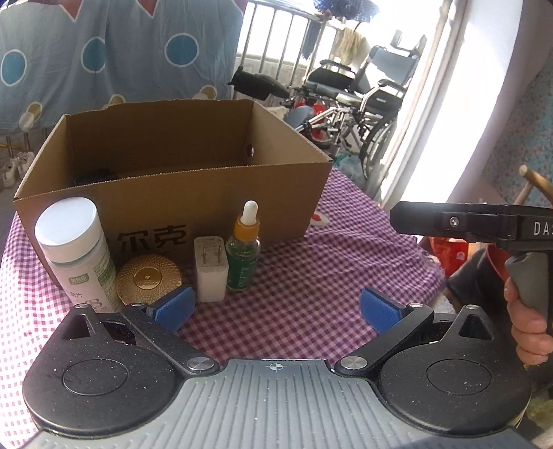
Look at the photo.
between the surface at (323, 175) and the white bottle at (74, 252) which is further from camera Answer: The surface at (323, 175) is the more distant one.
